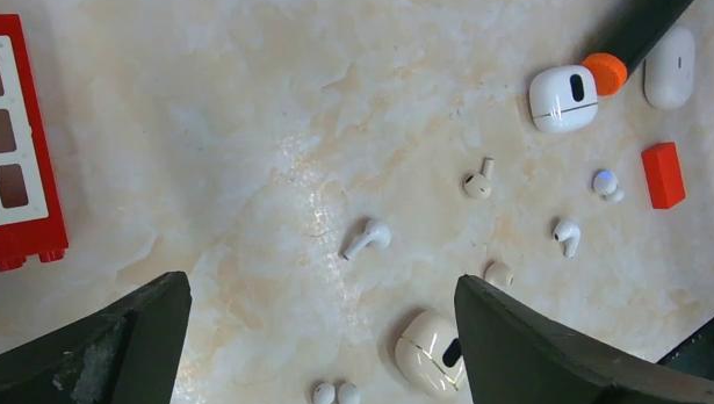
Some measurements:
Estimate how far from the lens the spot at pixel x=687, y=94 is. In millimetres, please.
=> 425 mm
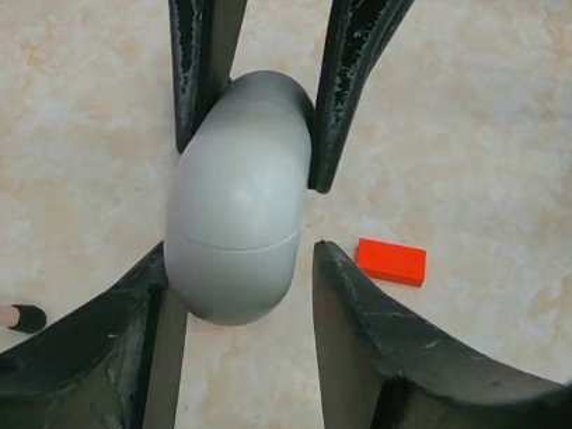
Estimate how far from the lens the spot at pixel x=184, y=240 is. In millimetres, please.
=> 111 mm
